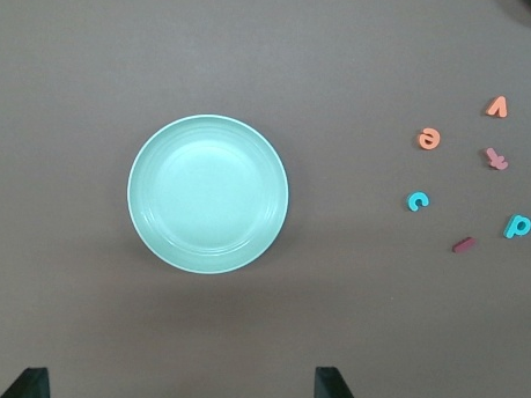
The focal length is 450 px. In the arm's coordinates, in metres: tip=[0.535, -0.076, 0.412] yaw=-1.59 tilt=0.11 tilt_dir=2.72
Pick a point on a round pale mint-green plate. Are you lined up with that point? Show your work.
Round pale mint-green plate: at (206, 179)
Spot straight below the gripper: (217, 194)
Gap right in the image ≈ -0.014 m
Gap up in the image ≈ 0.019 m
Image right, in the arm's axes = (cos(yaw), sin(yaw)) = (cos(-1.59), sin(-1.59)) = (-0.019, -1.000)
Image up, in the arm's axes = (-sin(yaw), cos(yaw)) = (1.000, -0.019)
Move = gap right × image right + gap up × image up = -0.014 × (-0.019, -1.000) + 0.019 × (1.000, -0.019) = (0.019, 0.014) m
New position = tip + move = (0.535, -0.076) + (0.019, 0.014) = (0.554, -0.062) m
Length of the move = √(0.019² + 0.014²) = 0.024 m
Lined up (within 0.02 m)? 0.024 ≥ 0.02, so no
